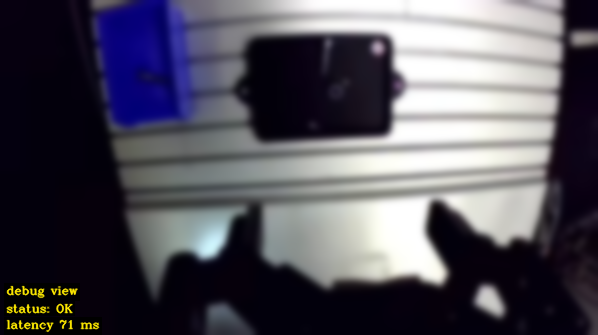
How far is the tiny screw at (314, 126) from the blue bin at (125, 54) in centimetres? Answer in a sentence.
The tiny screw at (314, 126) and the blue bin at (125, 54) sit about 29.9 cm from each other.
